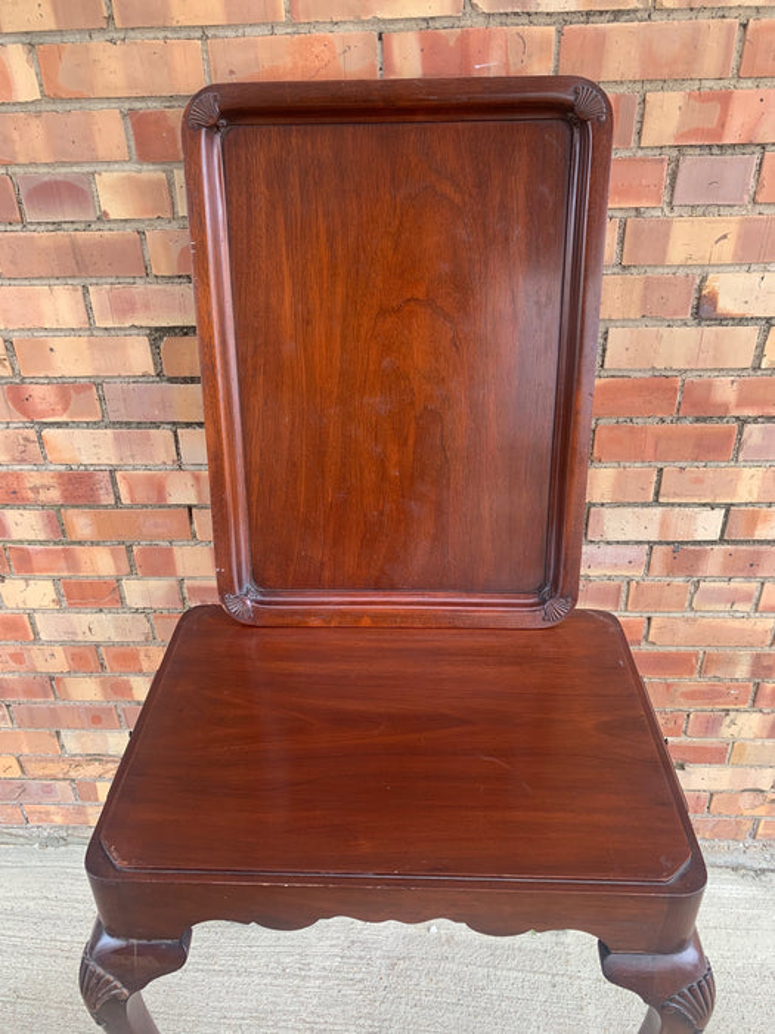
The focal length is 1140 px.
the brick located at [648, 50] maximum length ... 0.20 m
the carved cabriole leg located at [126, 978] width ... 0.11 m
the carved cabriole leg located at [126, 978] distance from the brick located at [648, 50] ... 1.16 m
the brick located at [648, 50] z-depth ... 1.28 m
